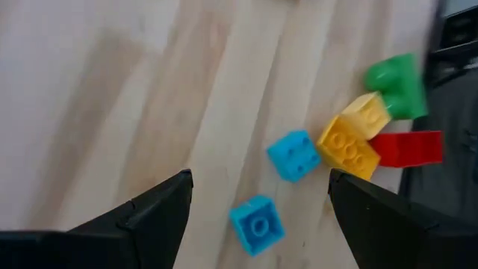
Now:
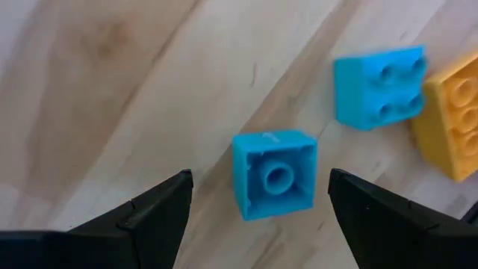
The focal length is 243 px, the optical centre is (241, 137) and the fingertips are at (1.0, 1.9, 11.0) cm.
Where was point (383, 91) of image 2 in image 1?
[294, 159]
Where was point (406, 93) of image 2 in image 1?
[306, 156]
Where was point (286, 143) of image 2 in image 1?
[256, 205]
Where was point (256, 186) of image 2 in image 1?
[250, 235]
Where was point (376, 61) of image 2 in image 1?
[284, 144]
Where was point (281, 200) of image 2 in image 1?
[267, 238]
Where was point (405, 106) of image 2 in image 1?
[310, 161]
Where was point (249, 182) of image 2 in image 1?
[245, 235]
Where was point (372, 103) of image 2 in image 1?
[291, 167]
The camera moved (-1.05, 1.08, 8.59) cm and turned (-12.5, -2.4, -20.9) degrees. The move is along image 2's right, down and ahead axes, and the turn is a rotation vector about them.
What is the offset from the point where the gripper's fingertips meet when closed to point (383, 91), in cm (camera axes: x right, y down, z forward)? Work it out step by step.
In image 1: (294, 159)
Lens distortion: small
Corrected for the turn = (294, 159) rotated by (12.5, 2.4, 20.9) degrees = (302, 126)
Shift in x = 302 - 383 = -81 px
Pixels from centre = 302 - 241 = 61 px
Depth = (focal length * move right - pixels from centre * move ahead) / shift = (243 * (-1.05) - 61 * 8.59) / (-81) = (-255.15 - 523.99) / (-81) = -779.14 / (-81) = 9.6 cm
Right of the camera = (x - centre x) * depth / focal length = (383 - 241) * 9.6 / 243 = 5.6 cm
Down from the camera = (y - centre y) * depth / focal length = (91 - 137) * 9.6 / 243 = -1.8 cm
Offset = (right, down, depth) - fingertips = (5.6, -1.8, 9.6) - (1.0, 1.9, 11.0) = (4.6, -3.7, -1.4) cm
If I closed now, would that point be between the fingertips? no
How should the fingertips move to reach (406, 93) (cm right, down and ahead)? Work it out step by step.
In image 1: (306, 156)
Lens distortion: small
Corrected for the turn = (306, 156) rotated by (12.5, 2.4, 20.9) degrees = (315, 128)
Shift in x = 315 - 406 = -91 px
Pixels from centre = 315 - 241 = 74 px
Depth = (focal length * move right - pixels from centre * move ahead) / shift = (243 * (-1.05) - 74 * 8.59) / (-91) = (-255.15 - 635.66) / (-91) = -890.81 / (-91) = 9.8 cm
Right of the camera: about 6.8 cm
Down from the camera: about -1.8 cm
Offset = (right, down, depth) - fingertips = (6.8, -1.8, 9.8) - (1.0, 1.9, 11.0) = (5.8, -3.7, -1.2) cm
If I closed now, would that point be between the fingertips? no
